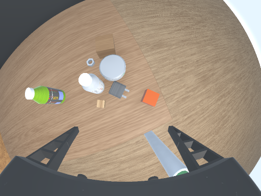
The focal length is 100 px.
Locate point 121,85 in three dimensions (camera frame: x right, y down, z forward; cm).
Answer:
(-2.6, -4.1, 32.6)

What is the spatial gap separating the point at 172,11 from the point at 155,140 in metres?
1.841

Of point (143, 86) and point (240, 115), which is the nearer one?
point (143, 86)

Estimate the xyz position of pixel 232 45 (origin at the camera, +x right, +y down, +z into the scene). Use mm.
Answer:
(2138, -1109, 1250)

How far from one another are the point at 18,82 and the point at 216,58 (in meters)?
2.220

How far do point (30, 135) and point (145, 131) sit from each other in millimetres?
538

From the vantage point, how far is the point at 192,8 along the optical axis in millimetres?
1227

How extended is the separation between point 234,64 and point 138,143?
7.296 feet

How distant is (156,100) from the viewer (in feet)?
1.010

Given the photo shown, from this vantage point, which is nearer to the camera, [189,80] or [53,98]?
[53,98]

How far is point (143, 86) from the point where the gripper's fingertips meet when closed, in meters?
0.260

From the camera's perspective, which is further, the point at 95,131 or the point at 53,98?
the point at 95,131

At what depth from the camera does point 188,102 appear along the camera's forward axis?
1.135m

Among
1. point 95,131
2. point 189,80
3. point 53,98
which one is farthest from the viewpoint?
point 189,80

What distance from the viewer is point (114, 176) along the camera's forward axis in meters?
1.055

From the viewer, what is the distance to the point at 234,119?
1177mm

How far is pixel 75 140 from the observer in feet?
1.081

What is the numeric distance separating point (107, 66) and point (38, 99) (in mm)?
227

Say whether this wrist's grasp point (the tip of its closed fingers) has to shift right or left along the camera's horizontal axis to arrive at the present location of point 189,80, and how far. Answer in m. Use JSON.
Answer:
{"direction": "right", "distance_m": 0.746}

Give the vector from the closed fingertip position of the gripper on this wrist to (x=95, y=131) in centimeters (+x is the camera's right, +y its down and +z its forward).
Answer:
(-11.4, 8.2, 22.9)

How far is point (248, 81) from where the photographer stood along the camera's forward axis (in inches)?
48.98

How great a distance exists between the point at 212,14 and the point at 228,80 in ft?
5.075

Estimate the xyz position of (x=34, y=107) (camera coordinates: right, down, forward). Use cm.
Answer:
(-42.3, 4.2, 32.4)

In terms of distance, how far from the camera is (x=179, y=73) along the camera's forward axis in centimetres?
114.3

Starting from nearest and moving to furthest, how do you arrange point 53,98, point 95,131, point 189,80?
point 53,98 → point 95,131 → point 189,80

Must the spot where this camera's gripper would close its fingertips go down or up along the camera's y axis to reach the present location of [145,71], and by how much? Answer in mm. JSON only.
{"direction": "up", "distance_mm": 127}

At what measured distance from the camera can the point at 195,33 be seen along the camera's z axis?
1.192m
